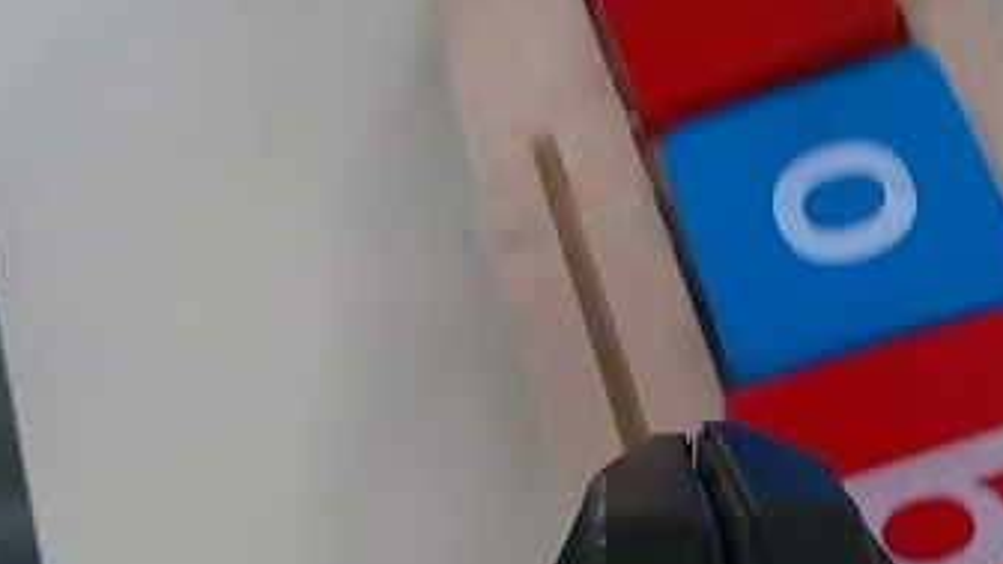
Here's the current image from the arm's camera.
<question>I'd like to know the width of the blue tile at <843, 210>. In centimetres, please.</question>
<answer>3.4 cm</answer>
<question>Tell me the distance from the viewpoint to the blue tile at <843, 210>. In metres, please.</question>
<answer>0.130 m</answer>
